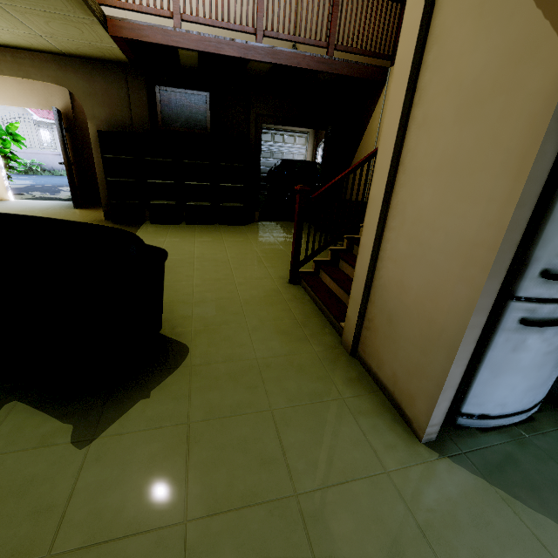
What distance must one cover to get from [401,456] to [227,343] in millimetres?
1441

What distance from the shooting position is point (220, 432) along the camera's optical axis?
160 cm

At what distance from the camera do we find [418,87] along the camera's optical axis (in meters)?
1.55

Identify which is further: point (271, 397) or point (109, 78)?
point (109, 78)

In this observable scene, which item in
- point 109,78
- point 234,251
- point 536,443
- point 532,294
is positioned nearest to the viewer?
point 532,294

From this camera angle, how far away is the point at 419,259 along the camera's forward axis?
1.58m

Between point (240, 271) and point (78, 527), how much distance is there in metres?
2.91

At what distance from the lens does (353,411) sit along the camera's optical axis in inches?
71.0

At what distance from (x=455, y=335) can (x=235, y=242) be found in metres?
4.14

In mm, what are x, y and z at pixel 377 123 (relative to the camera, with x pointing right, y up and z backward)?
(1814, 2852, -5113)

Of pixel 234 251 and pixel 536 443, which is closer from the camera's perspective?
pixel 536 443

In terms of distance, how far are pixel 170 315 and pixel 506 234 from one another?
101 inches

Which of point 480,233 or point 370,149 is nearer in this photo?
point 480,233

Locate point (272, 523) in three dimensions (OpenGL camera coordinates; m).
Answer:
(-0.03, -1.07, -1.22)

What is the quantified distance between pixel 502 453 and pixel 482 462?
0.17 m

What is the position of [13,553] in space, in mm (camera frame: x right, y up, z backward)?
(-1020, -1054, -1072)

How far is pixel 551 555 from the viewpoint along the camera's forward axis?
1.18m

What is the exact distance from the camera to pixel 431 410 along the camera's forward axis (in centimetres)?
154

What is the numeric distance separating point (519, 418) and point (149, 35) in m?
5.75

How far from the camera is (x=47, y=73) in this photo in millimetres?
4793

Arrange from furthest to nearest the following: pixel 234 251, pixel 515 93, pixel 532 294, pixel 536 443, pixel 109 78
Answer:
pixel 109 78 → pixel 234 251 → pixel 536 443 → pixel 532 294 → pixel 515 93

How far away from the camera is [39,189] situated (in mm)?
10961

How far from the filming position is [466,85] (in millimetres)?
1268
